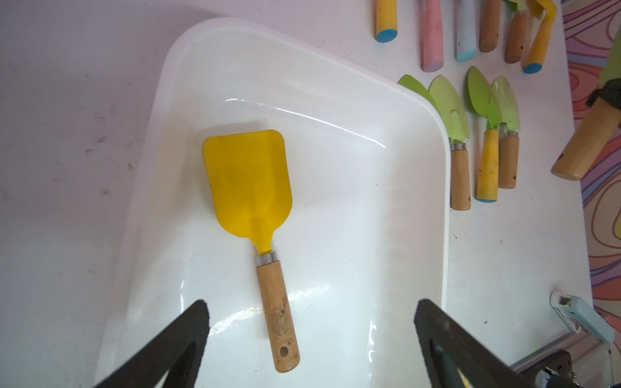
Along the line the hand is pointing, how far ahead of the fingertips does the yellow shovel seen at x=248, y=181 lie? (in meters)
Around 0.104 meters to go.
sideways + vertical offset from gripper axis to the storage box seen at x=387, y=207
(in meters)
You'd move 0.089 meters right and 0.043 meters down.
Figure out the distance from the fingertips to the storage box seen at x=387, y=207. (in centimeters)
I estimate 18.5 centimeters.
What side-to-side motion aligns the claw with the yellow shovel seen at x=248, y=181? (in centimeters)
Probably 5.3 centimeters left.
